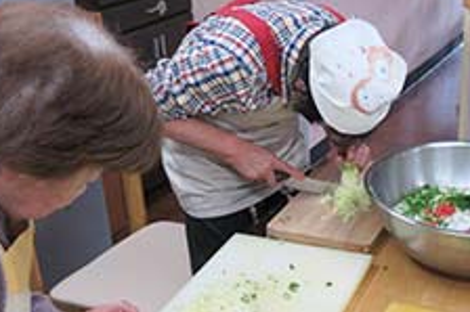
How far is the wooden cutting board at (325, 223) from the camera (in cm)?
158.8
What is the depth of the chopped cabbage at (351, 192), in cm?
164.7
